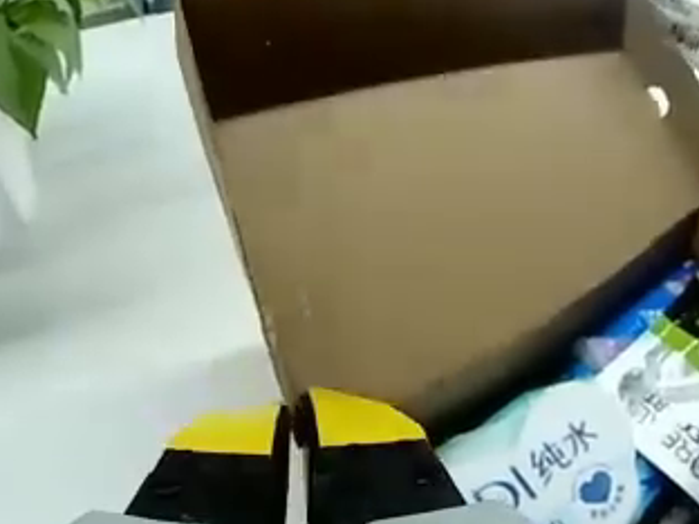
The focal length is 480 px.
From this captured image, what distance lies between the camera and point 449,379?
6.93 inches

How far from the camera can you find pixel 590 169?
234 mm

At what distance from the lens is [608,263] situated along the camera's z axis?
21.3 centimetres

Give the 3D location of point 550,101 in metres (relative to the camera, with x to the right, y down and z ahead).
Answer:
(0.118, -0.087, 0.246)

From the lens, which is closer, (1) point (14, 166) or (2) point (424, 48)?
(2) point (424, 48)

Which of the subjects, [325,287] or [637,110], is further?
[637,110]

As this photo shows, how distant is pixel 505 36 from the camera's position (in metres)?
0.239

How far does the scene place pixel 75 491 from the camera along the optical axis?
0.198 metres

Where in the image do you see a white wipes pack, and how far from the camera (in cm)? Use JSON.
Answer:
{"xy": [556, 478], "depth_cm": 16.4}

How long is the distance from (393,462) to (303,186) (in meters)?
0.130

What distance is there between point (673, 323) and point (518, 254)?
12.2 cm

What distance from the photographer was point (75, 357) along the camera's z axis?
0.255m

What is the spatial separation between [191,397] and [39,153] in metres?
0.331

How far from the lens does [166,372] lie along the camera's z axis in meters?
0.258

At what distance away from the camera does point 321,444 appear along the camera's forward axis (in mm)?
91

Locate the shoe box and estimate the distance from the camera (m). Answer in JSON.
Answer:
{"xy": [444, 186], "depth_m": 0.207}

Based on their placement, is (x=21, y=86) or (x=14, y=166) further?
(x=14, y=166)

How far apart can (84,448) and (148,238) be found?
0.561 feet

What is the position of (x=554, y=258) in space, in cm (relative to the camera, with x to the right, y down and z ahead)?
(9.5, 0.1, 20.6)
